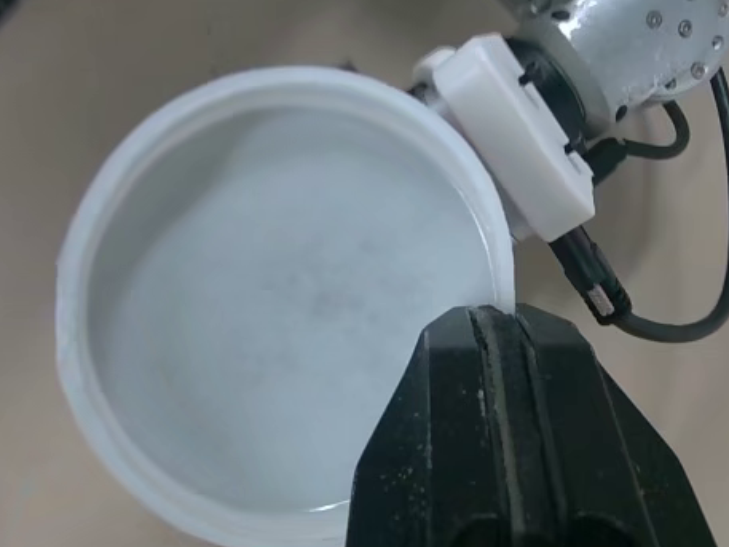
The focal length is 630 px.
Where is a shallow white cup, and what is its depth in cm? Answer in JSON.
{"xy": [268, 241], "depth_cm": 10.7}
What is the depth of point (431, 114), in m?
0.102
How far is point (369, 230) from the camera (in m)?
0.107
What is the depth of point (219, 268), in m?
0.105
